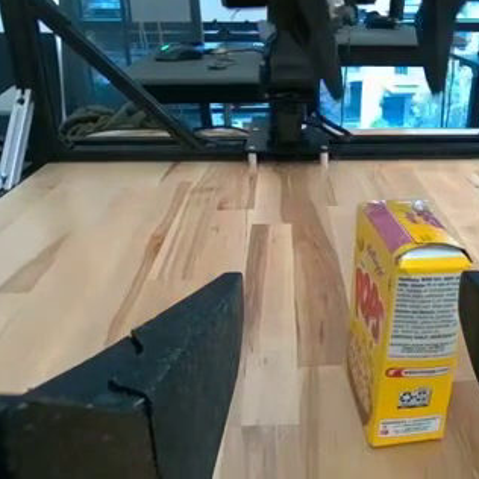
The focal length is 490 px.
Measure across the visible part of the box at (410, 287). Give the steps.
Physical size ≈ 13.8 cm
Edges: (398, 443), (417, 200)
Size in pixels = √((417 - 398)² + (443 - 200)²) = 244 px
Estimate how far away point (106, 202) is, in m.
0.600
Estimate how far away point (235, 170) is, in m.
0.710
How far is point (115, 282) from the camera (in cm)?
43.6
